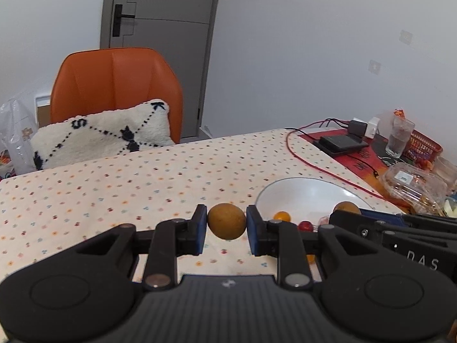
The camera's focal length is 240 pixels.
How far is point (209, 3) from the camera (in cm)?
164.4
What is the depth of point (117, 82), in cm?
76.5
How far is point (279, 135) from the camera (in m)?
0.621
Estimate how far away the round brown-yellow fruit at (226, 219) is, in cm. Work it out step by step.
True size ≈ 2.1 cm
Edge pixels: (226, 203), (226, 239)
Size in the image = 239 − 203 = 36 px
Distance from the camera = focal length × true size / size in the image = 240 × 2.1 / 36 = 14.0 cm
